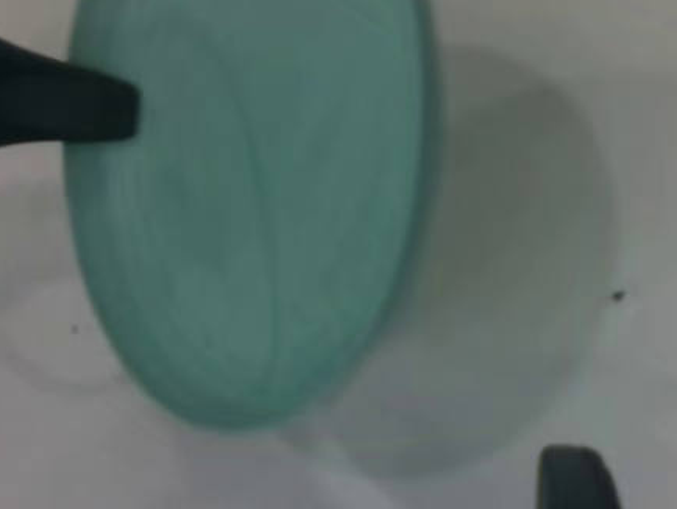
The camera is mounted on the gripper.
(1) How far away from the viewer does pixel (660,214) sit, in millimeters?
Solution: 339mm, roughly.
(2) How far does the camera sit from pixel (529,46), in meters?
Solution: Roughly 0.401m from the viewpoint.
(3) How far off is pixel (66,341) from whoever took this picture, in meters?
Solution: That's 0.492m.
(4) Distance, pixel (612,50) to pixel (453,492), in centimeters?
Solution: Somewhere around 18.4cm.
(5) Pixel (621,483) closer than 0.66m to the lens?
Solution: yes
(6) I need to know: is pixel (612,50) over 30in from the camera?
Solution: no
